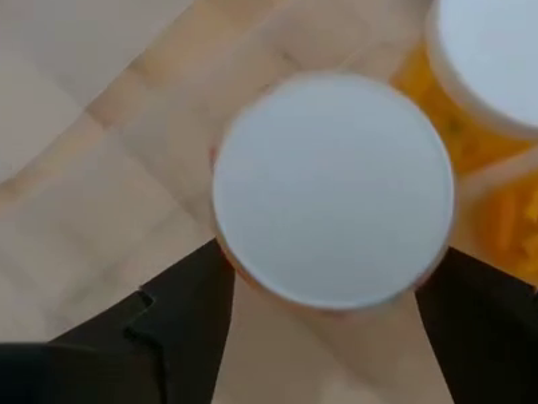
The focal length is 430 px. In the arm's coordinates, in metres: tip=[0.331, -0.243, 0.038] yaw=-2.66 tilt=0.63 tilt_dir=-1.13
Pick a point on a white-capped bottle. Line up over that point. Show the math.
White-capped bottle: at (333, 189)
Where the gripper would land: (329, 252)
Offset right in the picture: about -0.005 m
Offset up in the picture: about 0.006 m
Picture right, in the arm's axes = (cos(yaw), sin(yaw)) = (cos(-2.66), sin(-2.66)) = (-0.886, -0.463)
Picture up, in the arm's axes = (-sin(yaw), cos(yaw)) = (0.463, -0.886)
Move = offset right * picture right + offset up * picture up = -0.005 * (-0.886, -0.463) + 0.006 * (0.463, -0.886) = (0.007, -0.003) m
New position = tip + move = (0.331, -0.243) + (0.007, -0.003) = (0.338, -0.246) m
Length of the move = sqrt(0.007^2 + (-0.003)^2) = 0.008 m
Lined up before the move (within 0.02 m)? 0.008 < 0.02, so yes
